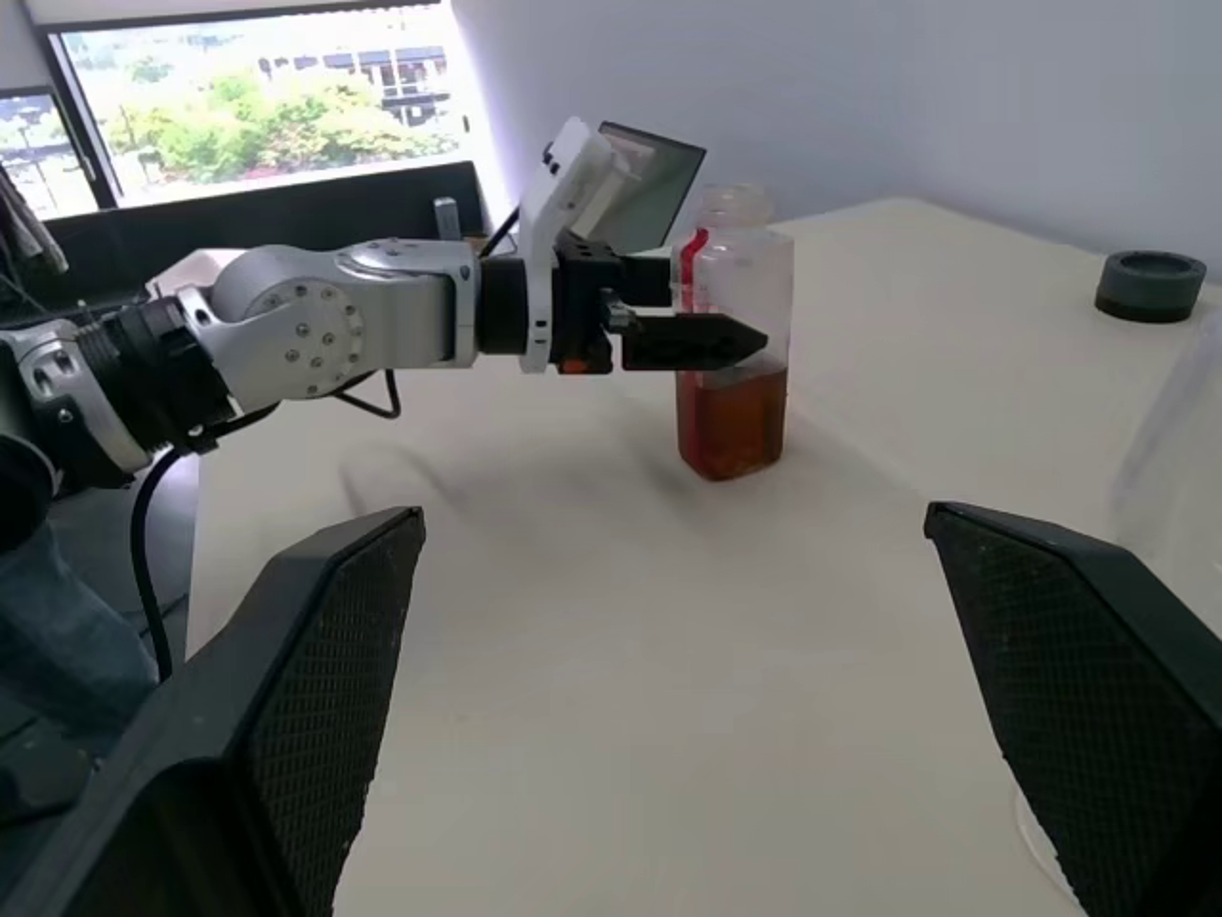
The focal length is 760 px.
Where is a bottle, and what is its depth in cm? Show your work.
Pixel: (732, 268)
Edge pixels: (733, 186), (733, 478)
Size in the image = 478 - 186 = 292 px
True size ≈ 15.5 cm
Depth = focal length * true size / size in the image = 760 * 15.5 / 292 = 40.3 cm
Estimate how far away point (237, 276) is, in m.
0.326
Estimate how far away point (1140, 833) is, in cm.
6.4
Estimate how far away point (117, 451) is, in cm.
31.6
